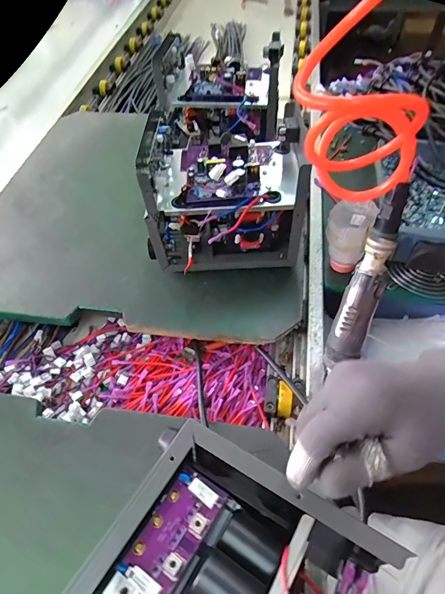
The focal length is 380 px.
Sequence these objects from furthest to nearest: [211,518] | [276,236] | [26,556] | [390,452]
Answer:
1. [276,236]
2. [26,556]
3. [211,518]
4. [390,452]

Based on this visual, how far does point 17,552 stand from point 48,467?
0.082 metres

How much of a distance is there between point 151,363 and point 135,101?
81.2 cm

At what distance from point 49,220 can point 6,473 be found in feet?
1.450

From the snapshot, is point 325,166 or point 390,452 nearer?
point 390,452

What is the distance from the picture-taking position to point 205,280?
589 mm

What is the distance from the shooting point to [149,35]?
1.356m

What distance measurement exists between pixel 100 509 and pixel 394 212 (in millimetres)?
439

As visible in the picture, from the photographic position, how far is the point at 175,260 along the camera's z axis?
1.968 feet

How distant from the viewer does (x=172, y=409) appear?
54.2cm

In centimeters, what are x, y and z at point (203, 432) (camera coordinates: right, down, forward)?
(-1.5, 10.8, 30.5)

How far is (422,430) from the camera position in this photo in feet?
0.830

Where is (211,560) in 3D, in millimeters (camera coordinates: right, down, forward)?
(-7, 184, 267)

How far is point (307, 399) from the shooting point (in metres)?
0.478

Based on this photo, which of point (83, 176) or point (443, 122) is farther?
point (83, 176)

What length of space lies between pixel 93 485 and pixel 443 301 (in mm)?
541

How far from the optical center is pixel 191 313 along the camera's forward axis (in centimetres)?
58.5

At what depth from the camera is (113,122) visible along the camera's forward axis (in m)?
0.968

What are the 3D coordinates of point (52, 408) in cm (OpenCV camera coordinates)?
(-24.2, 15.8, 54.4)

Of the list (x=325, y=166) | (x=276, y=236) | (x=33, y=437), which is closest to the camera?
(x=325, y=166)

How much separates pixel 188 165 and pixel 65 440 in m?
0.396

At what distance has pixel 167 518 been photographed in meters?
0.288

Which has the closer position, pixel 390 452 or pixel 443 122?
pixel 390 452
